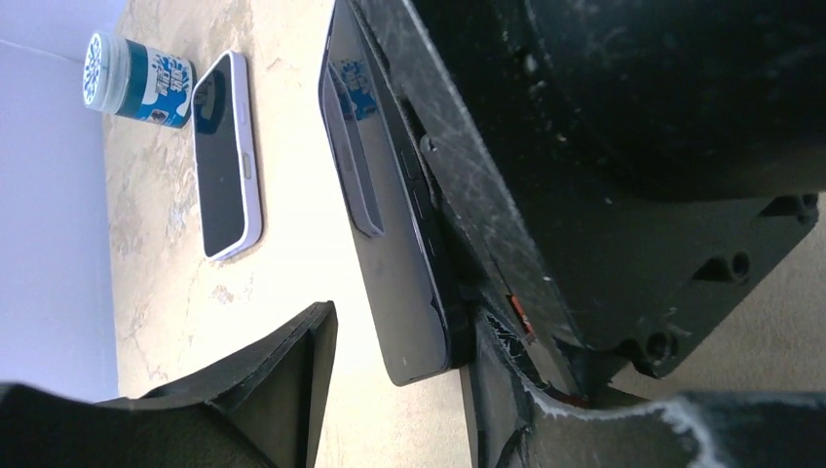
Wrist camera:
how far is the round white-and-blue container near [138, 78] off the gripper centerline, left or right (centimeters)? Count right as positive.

-22

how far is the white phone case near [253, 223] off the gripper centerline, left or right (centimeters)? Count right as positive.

-10

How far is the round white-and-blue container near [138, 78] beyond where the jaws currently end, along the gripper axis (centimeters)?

25

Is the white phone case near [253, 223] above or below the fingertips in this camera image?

above

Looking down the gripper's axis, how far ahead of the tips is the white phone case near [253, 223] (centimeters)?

12

